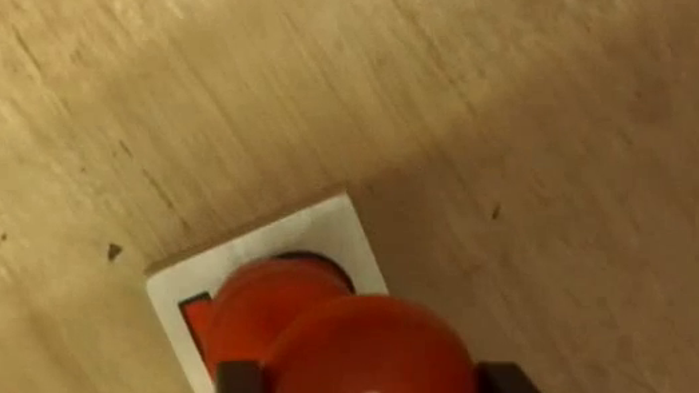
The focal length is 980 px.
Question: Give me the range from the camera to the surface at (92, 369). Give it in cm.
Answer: 24.5

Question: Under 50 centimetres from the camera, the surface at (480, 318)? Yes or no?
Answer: Yes.

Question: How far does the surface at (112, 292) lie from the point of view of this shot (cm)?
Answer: 24.2

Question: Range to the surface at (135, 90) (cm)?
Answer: 23.5

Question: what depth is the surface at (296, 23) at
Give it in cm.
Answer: 23.7

